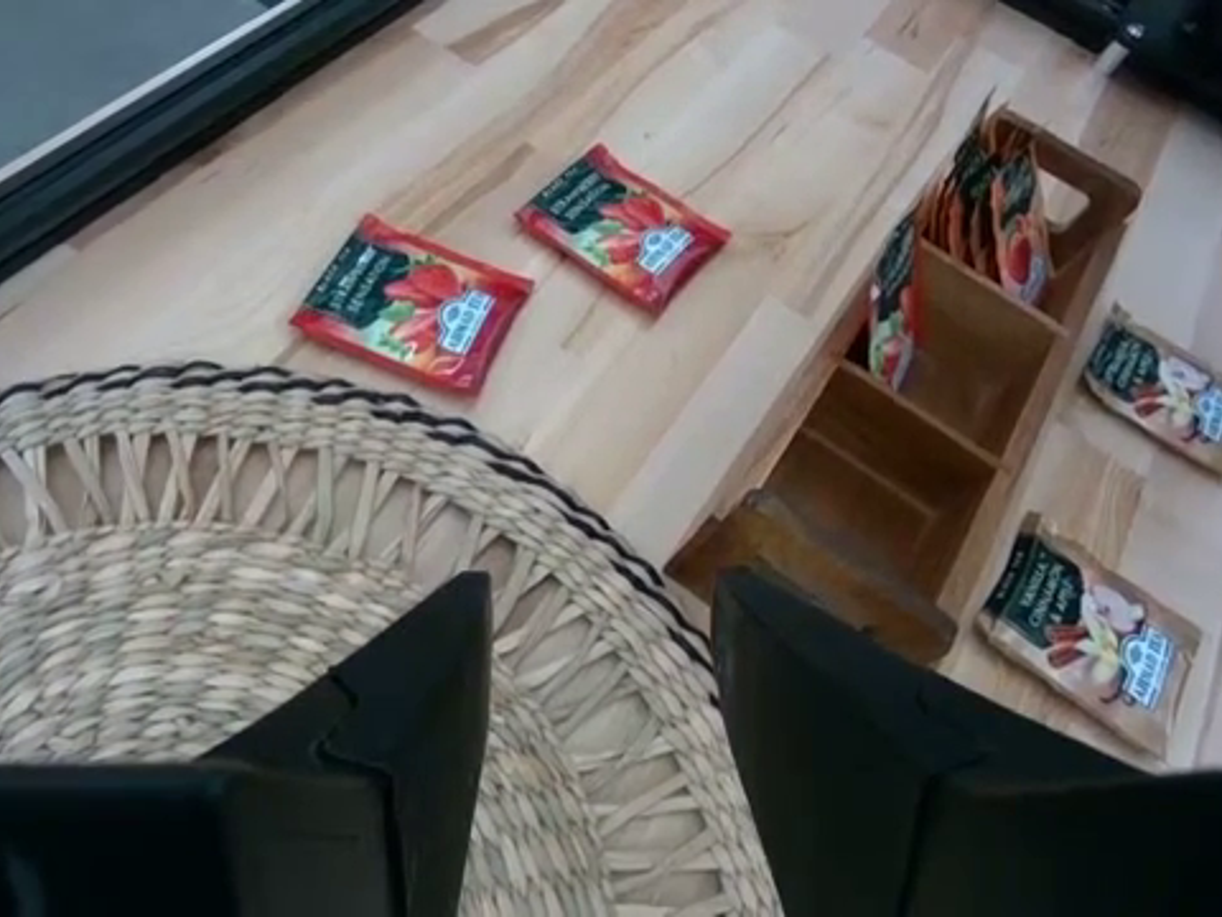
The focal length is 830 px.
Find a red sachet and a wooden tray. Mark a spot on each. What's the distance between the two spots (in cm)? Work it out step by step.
Red sachet: at (411, 306), depth ≈ 31.5 cm
Wooden tray: at (892, 475), depth ≈ 30.7 cm
Offset in the image plane ≈ 19.1 cm
Depth offset = 31.5 - 30.7 = 0.8 cm
Straight-line distance = √(offset in the image plane² + depth offset²) = √(19.1² + 0.8²) = 19.1 cm
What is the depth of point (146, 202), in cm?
32.4
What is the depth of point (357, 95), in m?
0.37
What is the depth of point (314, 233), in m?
0.33
